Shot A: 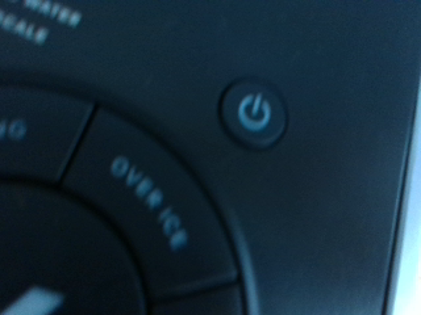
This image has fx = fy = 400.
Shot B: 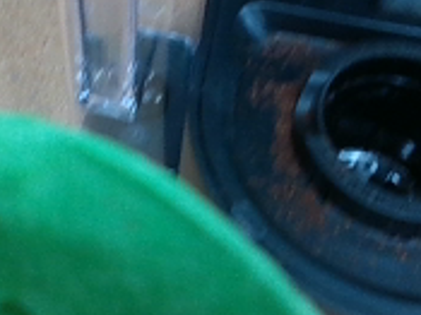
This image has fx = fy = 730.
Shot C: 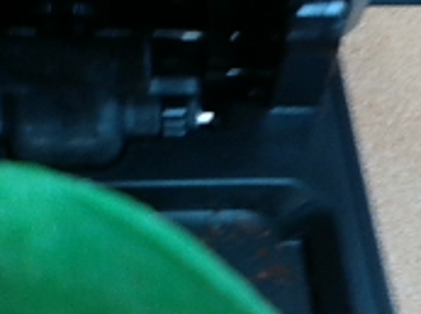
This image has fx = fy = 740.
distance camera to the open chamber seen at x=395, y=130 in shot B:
24.3 cm
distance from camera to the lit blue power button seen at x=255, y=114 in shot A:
6.8 cm
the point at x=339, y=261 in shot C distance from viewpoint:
13.9 cm
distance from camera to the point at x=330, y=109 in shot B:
22.1 cm
